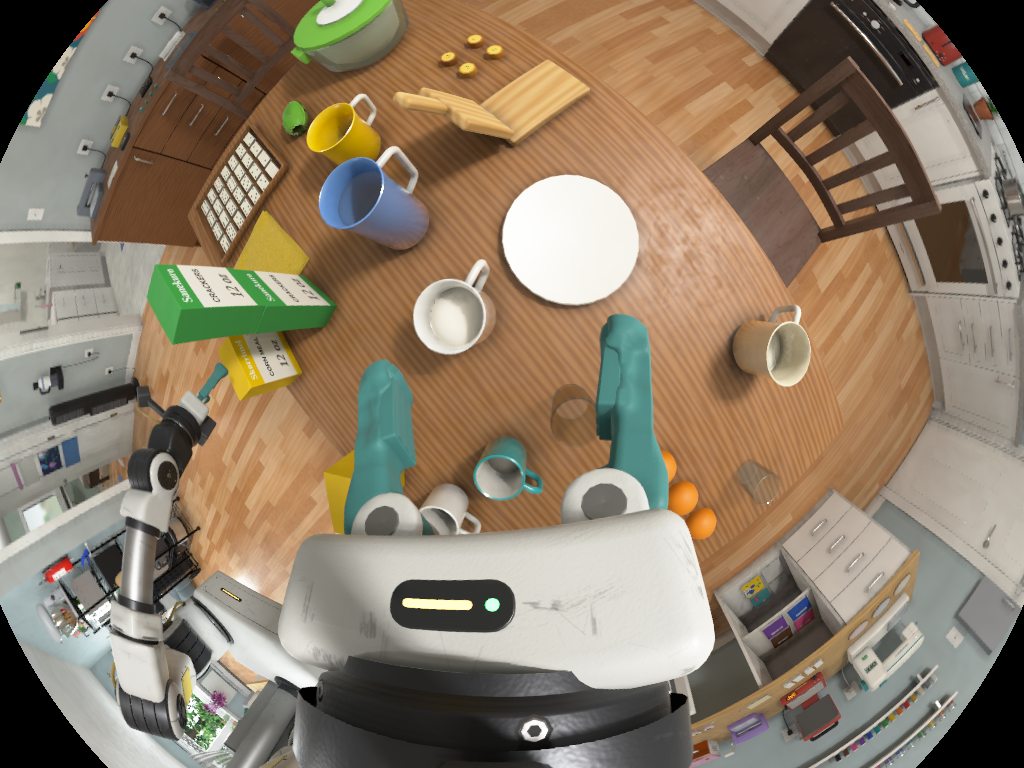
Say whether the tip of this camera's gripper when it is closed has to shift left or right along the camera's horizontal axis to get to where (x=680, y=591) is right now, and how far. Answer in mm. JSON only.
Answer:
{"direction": "right", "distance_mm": 27}

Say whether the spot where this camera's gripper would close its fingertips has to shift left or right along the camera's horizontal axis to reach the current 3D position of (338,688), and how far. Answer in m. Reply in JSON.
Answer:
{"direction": "left", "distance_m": 0.018}

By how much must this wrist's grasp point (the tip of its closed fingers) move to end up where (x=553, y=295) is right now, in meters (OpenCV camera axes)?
(0.069, -0.129, 0.386)

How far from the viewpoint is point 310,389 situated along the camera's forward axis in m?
0.61

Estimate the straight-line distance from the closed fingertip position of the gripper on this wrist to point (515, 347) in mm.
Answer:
430

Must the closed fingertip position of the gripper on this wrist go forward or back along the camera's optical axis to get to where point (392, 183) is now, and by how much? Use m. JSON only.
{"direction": "forward", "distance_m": 0.247}

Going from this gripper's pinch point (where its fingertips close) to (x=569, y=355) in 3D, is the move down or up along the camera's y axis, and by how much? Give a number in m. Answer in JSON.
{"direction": "up", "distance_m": 0.038}

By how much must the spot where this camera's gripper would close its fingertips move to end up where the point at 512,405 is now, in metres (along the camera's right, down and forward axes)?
(0.005, 0.046, 0.447)

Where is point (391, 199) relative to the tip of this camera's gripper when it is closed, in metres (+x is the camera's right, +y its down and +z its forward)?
(-0.150, -0.228, 0.246)

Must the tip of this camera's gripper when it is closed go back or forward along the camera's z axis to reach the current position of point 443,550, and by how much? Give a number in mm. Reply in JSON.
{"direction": "back", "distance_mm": 75}

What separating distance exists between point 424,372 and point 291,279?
12.29 inches

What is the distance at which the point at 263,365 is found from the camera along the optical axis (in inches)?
19.81

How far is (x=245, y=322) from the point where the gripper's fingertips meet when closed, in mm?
440

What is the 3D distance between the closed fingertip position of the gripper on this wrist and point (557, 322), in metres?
0.43

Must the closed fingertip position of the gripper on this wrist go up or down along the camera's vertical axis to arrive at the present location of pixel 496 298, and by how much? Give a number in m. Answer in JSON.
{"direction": "up", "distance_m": 0.131}

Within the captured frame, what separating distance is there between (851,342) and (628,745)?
2088 millimetres

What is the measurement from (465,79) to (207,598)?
1078 millimetres

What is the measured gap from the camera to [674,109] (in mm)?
1011

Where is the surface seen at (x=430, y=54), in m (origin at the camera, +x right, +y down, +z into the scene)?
(-0.169, -0.682, 0.441)

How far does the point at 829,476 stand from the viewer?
1.25 meters
